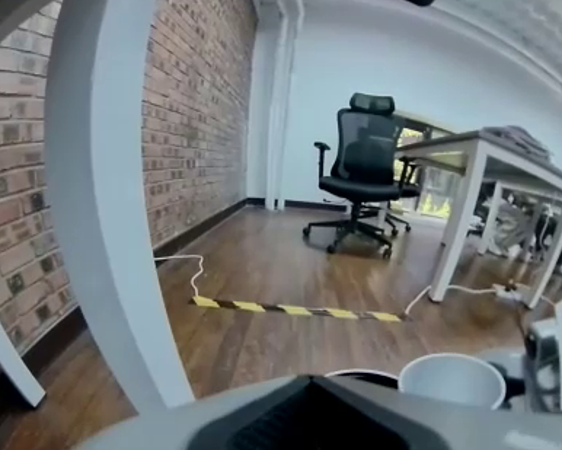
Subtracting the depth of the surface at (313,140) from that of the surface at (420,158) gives -1.13 m.
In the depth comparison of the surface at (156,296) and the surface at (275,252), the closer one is the surface at (156,296).
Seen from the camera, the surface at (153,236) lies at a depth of 0.96 m.
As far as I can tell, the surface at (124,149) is 0.13 m from the camera.
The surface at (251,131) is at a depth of 2.44 m.
